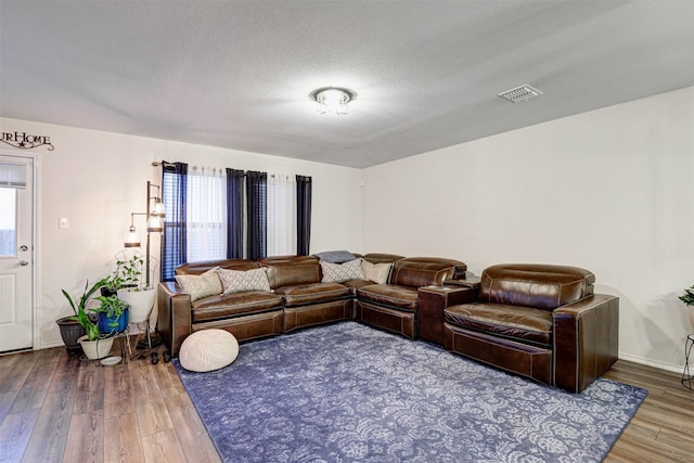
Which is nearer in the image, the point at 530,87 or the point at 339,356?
the point at 530,87

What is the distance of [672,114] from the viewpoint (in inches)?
118

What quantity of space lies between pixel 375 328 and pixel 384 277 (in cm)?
87

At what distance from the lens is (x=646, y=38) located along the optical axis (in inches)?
83.0

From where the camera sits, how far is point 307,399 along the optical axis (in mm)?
2539

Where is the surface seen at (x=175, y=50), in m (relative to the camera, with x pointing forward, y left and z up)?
(2.21, 1.16, 1.23)

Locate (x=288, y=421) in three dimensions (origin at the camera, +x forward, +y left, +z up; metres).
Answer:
(2.24, 0.40, -1.30)

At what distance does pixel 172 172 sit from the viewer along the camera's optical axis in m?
4.38

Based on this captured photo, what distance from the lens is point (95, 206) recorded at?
13.1 feet

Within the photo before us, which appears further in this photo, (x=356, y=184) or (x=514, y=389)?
(x=356, y=184)

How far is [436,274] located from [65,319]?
14.2 feet

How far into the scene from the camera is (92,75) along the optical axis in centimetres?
256

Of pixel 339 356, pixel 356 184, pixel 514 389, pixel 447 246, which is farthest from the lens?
pixel 356 184

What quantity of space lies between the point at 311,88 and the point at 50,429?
3.09m

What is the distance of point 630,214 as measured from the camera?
321 centimetres

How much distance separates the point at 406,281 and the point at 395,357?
1.53 metres

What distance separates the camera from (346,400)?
252cm

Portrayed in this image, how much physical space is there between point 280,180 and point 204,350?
3.06 metres

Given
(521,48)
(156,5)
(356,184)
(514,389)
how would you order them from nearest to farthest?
(156,5) < (521,48) < (514,389) < (356,184)

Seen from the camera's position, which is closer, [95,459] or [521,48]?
[95,459]

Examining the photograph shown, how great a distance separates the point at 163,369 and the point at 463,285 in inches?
130

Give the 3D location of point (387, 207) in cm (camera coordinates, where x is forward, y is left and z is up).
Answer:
(595, -74, 43)

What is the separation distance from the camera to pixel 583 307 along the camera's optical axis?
108 inches
